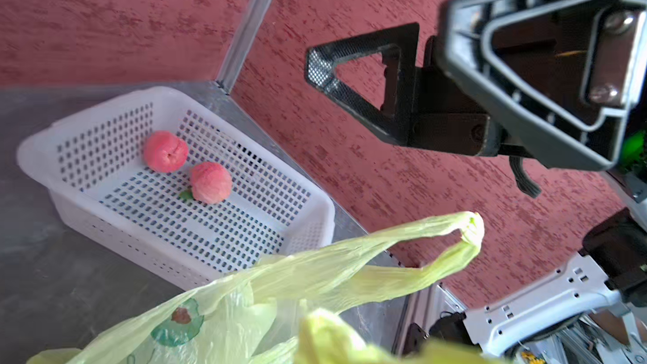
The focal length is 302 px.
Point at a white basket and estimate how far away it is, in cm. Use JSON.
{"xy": [36, 148], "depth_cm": 30.5}
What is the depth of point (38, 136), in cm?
31.2
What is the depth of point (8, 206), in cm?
35.0
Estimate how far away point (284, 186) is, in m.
0.56
